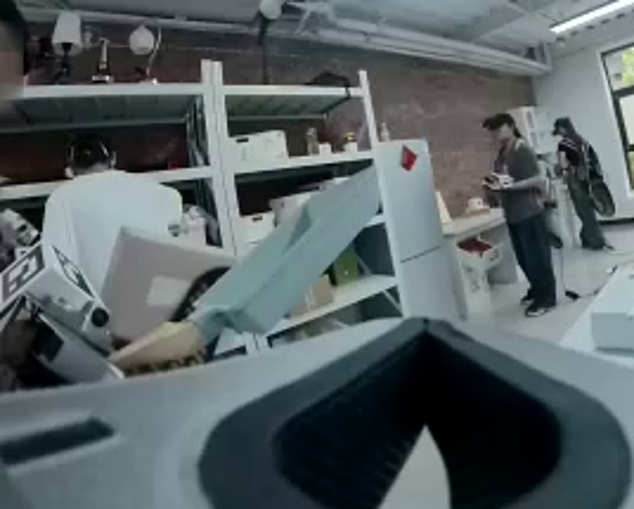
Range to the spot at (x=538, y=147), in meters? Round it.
3.98 m
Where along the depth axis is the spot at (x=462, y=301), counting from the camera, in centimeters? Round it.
296 cm
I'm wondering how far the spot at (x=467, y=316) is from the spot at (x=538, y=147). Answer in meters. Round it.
2.72 m
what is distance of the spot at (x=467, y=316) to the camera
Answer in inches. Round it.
117 in
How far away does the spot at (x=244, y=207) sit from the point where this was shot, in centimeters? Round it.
260 cm
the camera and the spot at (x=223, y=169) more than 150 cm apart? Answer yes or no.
yes
